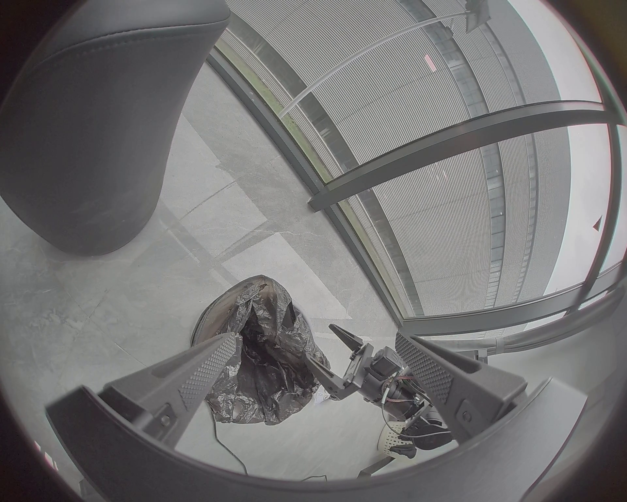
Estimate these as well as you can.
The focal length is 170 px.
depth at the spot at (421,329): 1333 mm
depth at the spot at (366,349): 267 mm
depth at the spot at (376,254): 1111 mm
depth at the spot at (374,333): 1092 mm
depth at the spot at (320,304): 752 mm
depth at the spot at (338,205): 938 mm
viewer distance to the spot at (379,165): 616 mm
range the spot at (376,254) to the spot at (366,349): 921 mm
